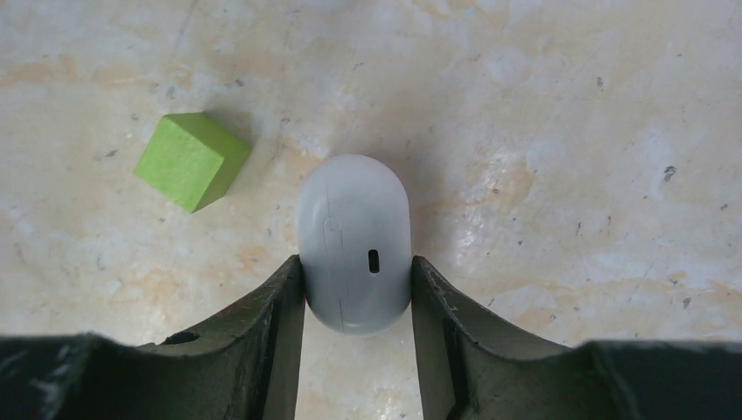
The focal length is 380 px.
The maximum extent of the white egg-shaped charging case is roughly 0.062 meters.
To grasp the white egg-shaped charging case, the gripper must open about 0.039 meters.
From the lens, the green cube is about 0.128 meters away.
